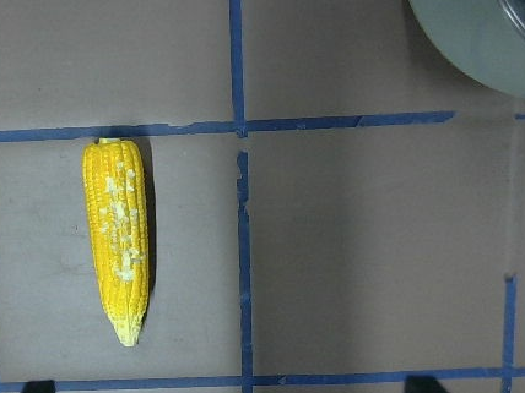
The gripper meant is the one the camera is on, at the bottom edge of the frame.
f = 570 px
The depth at the corn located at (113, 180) is forty-five centimetres.
The side of the gripper that the corn is on is the left.
In the gripper frame, the vertical correction needed to align with the corn is three centimetres up.
